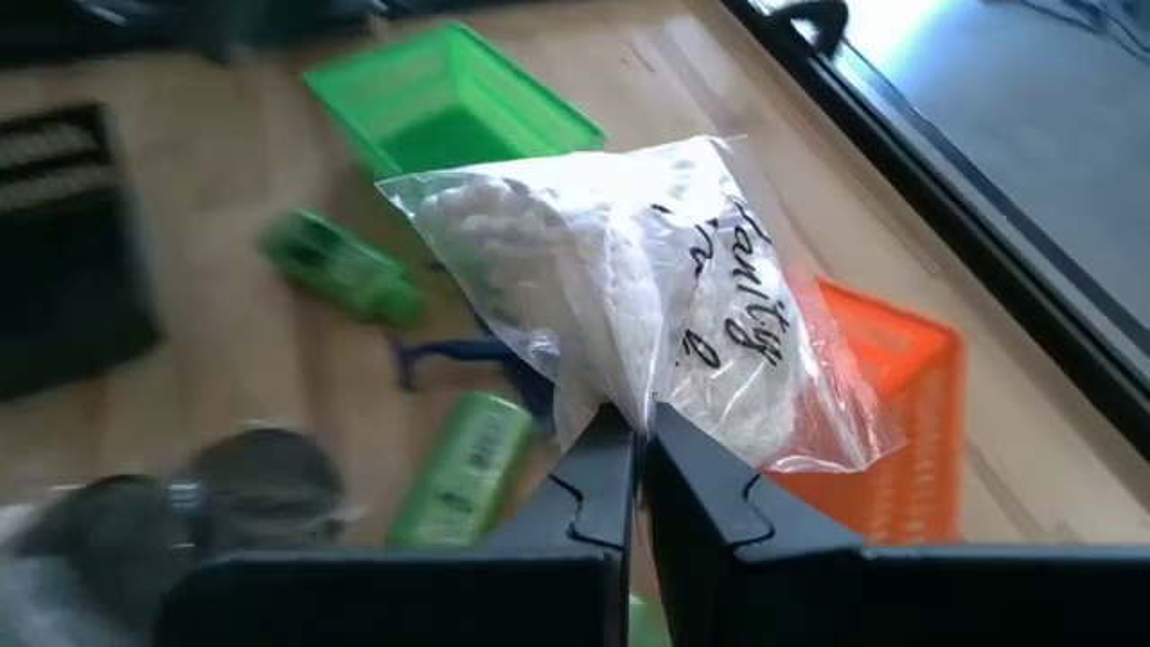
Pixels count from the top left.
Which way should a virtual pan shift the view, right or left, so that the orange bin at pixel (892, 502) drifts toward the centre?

right

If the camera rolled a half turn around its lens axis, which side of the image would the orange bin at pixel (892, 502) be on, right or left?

left

